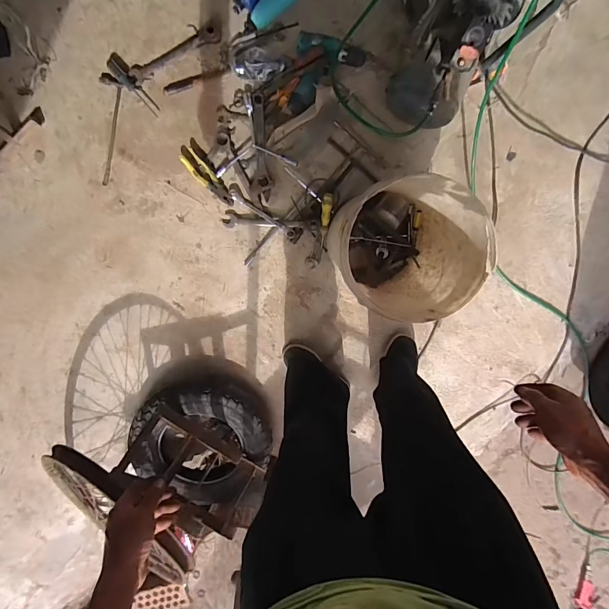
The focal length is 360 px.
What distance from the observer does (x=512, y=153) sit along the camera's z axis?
3.462ft

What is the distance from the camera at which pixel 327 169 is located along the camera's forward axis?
104.8 centimetres

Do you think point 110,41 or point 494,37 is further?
point 110,41

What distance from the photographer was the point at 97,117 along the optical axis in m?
1.026

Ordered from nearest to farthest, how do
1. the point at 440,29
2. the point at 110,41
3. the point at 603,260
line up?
the point at 440,29 → the point at 110,41 → the point at 603,260

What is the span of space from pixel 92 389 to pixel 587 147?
5.405 feet

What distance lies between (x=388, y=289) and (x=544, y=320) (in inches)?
21.84

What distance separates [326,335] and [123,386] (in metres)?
0.655

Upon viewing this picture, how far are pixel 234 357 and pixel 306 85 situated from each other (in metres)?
0.807

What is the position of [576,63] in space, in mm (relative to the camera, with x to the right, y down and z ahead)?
(766, -680, 1039)

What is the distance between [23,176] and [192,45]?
24.78 inches

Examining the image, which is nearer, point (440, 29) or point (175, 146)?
point (440, 29)

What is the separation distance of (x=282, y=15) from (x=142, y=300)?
35.60 inches

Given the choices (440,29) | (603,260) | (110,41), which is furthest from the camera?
(603,260)

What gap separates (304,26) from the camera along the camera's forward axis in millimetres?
1001

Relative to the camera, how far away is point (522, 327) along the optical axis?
119.6 cm

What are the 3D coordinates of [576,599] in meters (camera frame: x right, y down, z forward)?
(1.010, 1.096, 1.440)

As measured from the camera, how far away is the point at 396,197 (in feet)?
3.198

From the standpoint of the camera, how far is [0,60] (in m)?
1.028

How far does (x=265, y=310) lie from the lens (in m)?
1.112

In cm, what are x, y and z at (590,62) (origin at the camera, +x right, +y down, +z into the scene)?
(80.4, -68.2, 103.9)

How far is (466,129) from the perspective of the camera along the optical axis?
1039mm

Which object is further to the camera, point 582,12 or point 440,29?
point 582,12
